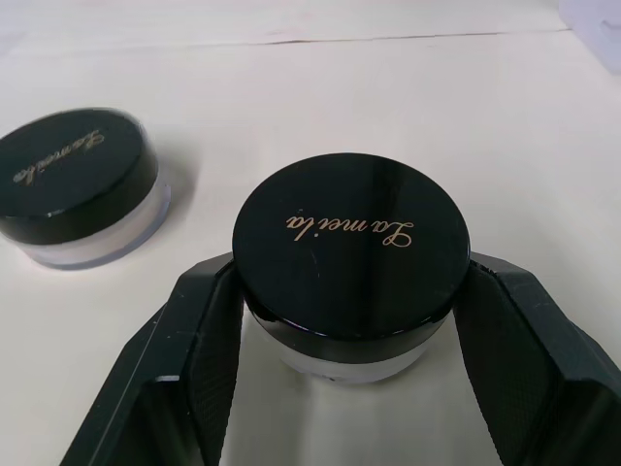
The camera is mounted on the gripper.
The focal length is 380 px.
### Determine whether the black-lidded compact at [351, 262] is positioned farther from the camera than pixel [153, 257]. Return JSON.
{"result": false}

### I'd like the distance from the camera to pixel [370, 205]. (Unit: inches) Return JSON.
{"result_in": 3.5}

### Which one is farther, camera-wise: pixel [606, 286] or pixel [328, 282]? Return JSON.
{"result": "pixel [606, 286]"}

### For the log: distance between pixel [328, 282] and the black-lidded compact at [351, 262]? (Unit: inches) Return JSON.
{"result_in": 0.3}

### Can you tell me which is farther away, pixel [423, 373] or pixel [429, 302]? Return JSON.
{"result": "pixel [423, 373]"}

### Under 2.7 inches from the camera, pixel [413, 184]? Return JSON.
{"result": false}

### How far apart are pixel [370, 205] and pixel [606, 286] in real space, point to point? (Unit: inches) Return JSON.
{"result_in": 3.1}

